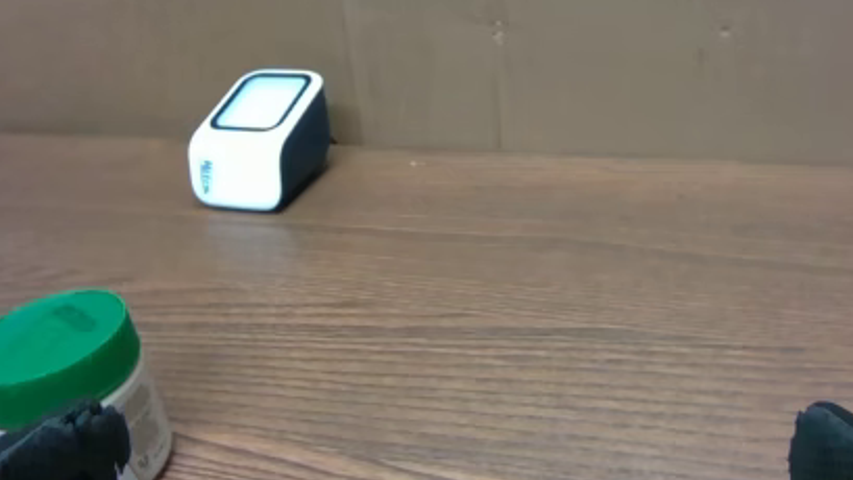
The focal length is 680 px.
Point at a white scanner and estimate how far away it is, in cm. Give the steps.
Pixel: (259, 138)
Edge pixels: (190, 140), (330, 140)
Size in the image = 330 - 190 = 140 px
Actual size ≈ 12.1 cm
Depth = focal length × actual size / size in the image = 680 × 12.1 / 140 = 58.8 cm
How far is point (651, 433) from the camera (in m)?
0.330
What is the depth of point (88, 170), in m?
0.693
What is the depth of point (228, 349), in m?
0.409
